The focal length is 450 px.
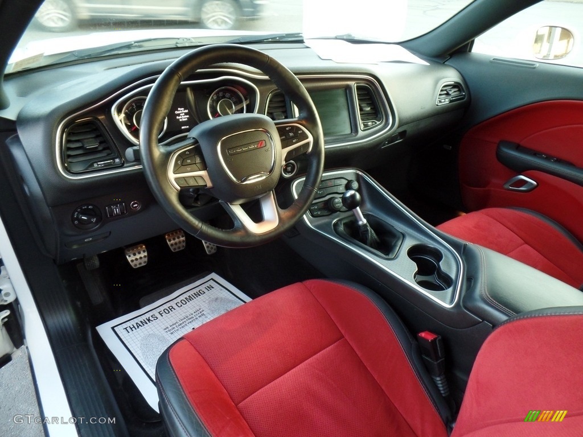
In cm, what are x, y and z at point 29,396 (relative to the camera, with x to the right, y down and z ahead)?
(-84, 57, 145)

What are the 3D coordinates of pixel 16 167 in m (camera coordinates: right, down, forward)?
(-0.73, -0.14, 1.21)

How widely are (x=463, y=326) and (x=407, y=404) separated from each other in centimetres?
24

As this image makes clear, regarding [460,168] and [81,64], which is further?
[460,168]

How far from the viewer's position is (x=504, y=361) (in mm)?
706

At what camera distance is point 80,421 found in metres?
1.25

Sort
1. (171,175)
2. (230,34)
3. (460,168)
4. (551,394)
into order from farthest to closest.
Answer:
(460,168) → (230,34) → (171,175) → (551,394)

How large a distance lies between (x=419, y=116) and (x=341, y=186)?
565 millimetres

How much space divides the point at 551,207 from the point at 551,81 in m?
0.51

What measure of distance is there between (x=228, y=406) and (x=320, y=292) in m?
0.41

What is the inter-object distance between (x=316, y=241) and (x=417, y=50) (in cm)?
135

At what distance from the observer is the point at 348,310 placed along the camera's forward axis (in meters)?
1.16

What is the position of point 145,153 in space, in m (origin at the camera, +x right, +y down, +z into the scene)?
(-0.30, -0.13, 0.95)

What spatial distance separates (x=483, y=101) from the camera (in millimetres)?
2057

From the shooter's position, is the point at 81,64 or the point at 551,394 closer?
the point at 551,394

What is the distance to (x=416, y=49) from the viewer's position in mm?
2287

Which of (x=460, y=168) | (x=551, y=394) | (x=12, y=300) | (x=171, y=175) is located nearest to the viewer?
(x=551, y=394)

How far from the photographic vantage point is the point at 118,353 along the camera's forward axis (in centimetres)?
150

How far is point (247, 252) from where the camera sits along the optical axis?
1873 mm

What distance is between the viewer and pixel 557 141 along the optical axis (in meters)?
1.82

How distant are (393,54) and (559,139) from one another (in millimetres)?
791

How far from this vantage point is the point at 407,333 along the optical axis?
3.67ft

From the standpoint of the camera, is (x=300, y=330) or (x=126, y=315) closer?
(x=300, y=330)
